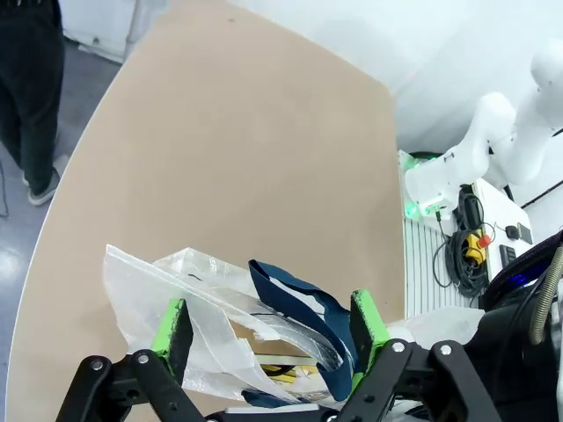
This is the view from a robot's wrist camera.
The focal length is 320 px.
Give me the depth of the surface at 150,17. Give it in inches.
50.0 inches.

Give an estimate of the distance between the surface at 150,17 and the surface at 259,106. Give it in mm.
1227 millimetres.

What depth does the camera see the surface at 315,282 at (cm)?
47.8 centimetres.

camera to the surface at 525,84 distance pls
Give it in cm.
125.2 centimetres.

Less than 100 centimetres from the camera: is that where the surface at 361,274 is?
Yes.

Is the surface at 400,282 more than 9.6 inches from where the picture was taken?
Yes.

